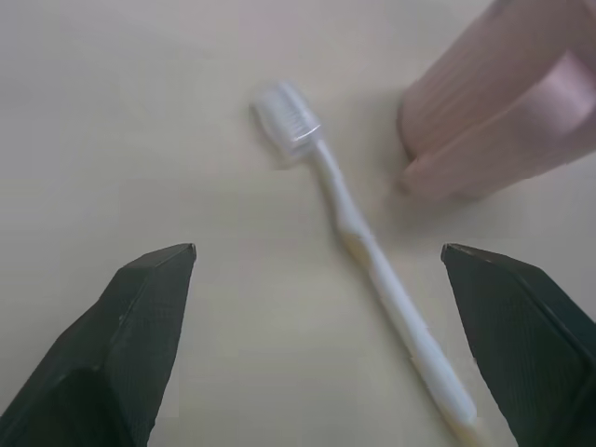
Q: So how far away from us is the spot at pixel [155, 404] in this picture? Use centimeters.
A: 7.1 cm.
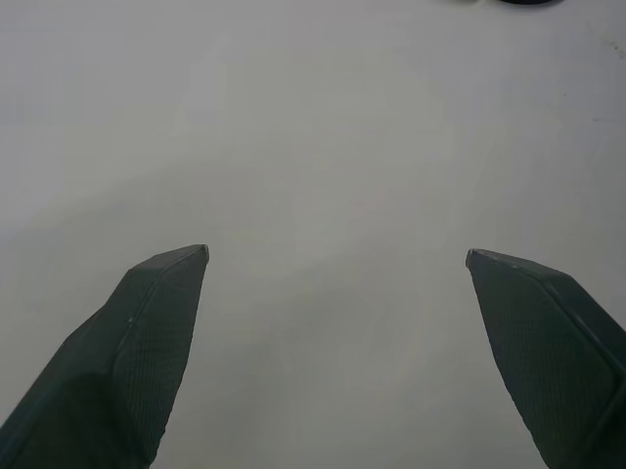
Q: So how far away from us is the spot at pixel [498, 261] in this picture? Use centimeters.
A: 8.7 cm.
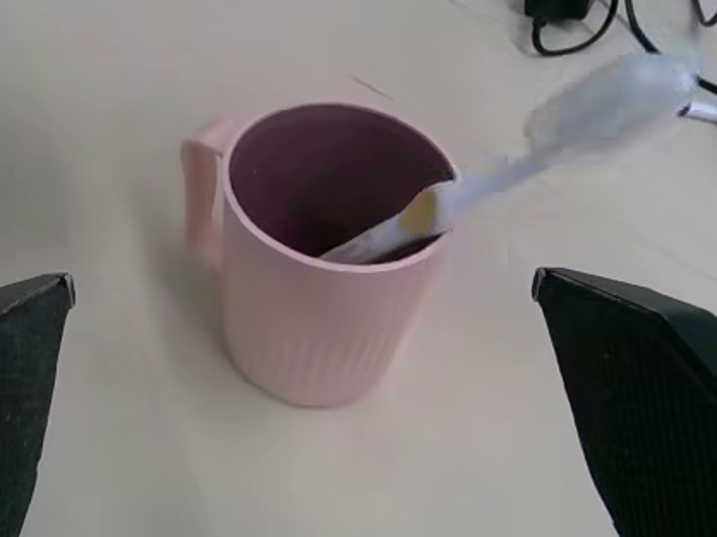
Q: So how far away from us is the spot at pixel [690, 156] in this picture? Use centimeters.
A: 43.8 cm.
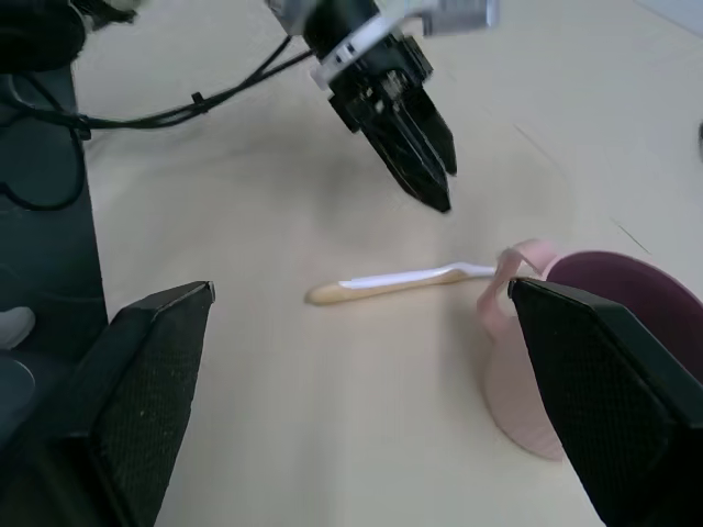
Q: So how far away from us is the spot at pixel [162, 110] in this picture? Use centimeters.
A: 38.1 cm.
